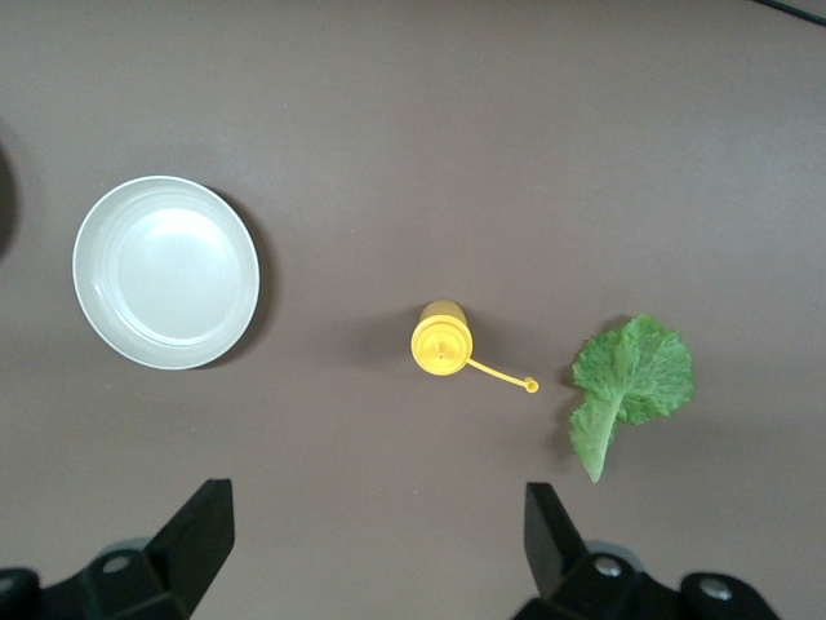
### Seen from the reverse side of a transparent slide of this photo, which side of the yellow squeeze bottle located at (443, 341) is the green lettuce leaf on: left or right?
Left

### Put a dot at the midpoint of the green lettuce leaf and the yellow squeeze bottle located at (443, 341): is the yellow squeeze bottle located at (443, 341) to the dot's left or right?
Left

